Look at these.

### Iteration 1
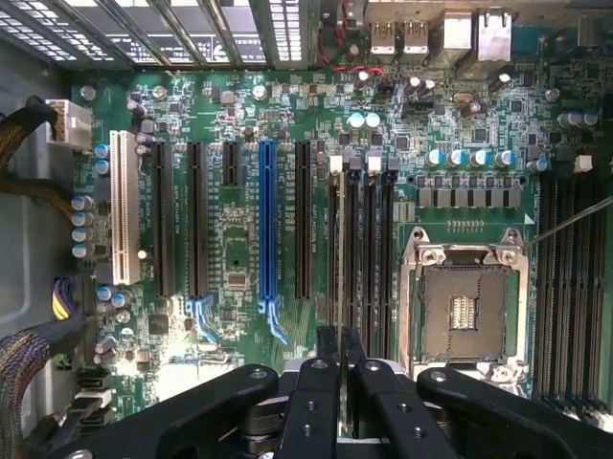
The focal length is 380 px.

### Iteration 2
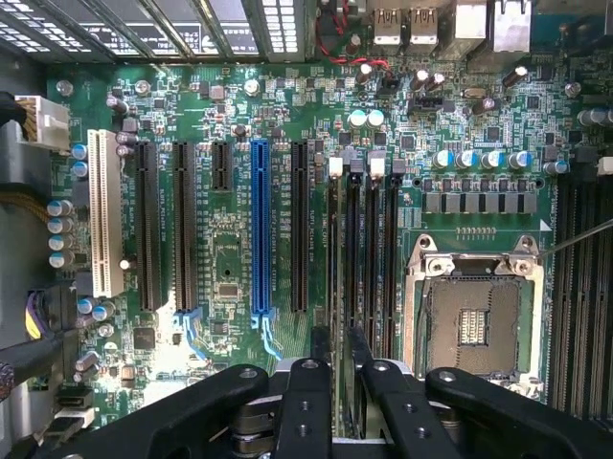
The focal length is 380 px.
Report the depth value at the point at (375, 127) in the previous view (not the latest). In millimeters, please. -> 212 millimetres.
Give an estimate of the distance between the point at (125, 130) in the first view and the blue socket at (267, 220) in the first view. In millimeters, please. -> 97 millimetres.
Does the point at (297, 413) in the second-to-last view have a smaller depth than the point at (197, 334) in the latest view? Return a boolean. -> True
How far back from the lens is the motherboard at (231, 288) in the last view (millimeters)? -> 206 millimetres.
